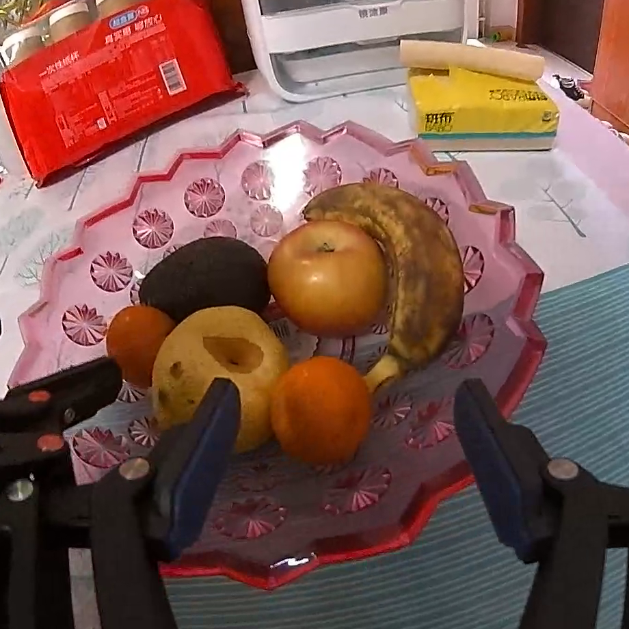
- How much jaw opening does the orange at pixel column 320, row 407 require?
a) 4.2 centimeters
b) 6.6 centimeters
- a
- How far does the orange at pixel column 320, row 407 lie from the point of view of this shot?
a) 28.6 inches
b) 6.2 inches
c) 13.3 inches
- b
